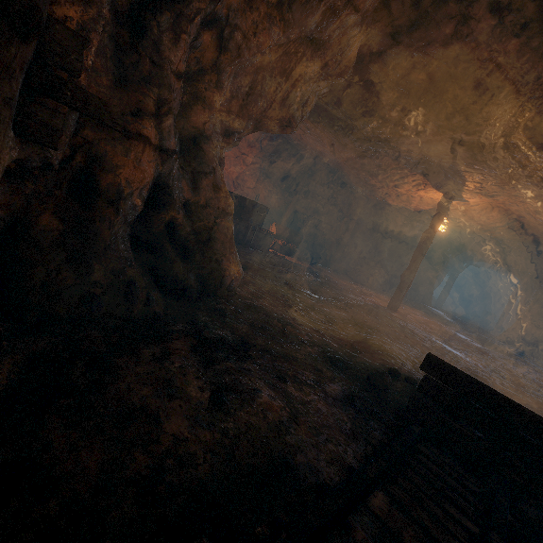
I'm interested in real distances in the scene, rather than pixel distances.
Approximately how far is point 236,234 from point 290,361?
8938 mm

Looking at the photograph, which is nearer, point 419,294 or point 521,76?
point 521,76

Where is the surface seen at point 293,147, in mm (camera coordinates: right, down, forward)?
(1125, -6434, 15519)

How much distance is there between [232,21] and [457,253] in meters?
21.6

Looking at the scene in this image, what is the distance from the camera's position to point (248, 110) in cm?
589

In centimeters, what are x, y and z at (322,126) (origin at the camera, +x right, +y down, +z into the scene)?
(166, -474, 972)

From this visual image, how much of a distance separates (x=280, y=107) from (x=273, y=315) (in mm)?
4275

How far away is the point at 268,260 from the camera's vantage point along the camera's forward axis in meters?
10.3

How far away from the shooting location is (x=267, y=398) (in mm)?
2425

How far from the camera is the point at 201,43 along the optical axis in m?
3.93

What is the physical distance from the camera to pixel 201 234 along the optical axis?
15.3ft

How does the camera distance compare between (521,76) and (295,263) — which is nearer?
(521,76)

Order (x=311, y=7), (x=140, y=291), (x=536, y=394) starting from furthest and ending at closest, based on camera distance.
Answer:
(x=536, y=394)
(x=311, y=7)
(x=140, y=291)

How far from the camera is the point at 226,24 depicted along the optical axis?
12.5 feet

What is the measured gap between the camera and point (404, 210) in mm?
16433

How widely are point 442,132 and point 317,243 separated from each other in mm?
10943

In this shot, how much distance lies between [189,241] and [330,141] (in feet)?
27.2

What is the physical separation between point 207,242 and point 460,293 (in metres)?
29.4

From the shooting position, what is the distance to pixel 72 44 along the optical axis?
1.84m

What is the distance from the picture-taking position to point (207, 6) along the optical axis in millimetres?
3417

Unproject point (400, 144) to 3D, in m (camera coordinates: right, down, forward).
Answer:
(3.40, -3.36, 7.90)

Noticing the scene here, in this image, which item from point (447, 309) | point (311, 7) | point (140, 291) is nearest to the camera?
point (140, 291)

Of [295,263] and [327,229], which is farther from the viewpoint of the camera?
[327,229]
